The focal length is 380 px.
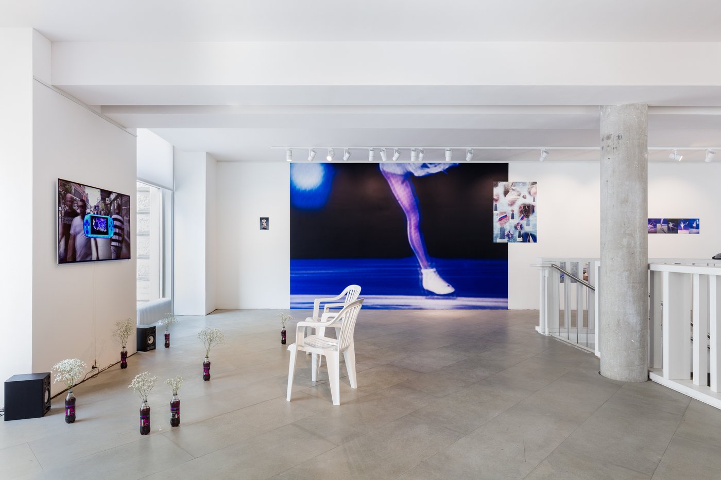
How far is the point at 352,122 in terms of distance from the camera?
17.4 feet

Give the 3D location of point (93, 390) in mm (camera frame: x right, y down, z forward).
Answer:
(-2693, 1519, 3881)

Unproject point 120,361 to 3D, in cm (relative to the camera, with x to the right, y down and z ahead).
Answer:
(-298, 152, 478)

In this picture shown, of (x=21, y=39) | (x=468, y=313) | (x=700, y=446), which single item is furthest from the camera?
(x=468, y=313)

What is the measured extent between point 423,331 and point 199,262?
4.70 meters

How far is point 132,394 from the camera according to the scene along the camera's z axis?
12.3 feet

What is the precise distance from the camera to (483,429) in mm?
3006

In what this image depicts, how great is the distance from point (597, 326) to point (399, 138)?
4.04 m

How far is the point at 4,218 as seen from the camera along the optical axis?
342 cm

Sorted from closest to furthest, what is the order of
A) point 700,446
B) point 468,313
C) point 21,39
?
point 700,446
point 21,39
point 468,313

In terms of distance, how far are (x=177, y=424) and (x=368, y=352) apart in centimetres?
270

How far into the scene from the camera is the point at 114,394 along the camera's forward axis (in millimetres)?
3771

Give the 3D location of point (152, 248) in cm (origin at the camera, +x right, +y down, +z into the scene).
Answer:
(-401, 16, 739)

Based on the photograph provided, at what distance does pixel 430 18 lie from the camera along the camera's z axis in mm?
3365

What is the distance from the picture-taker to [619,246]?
412 cm

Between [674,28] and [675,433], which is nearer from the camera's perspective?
[675,433]

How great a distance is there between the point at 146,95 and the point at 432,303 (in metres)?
6.69

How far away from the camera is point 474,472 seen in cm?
244

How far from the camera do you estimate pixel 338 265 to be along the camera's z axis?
869cm

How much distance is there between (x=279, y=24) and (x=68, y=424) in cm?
384

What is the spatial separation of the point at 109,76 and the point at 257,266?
5327mm

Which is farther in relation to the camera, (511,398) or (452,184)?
(452,184)

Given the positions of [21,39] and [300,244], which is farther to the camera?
[300,244]
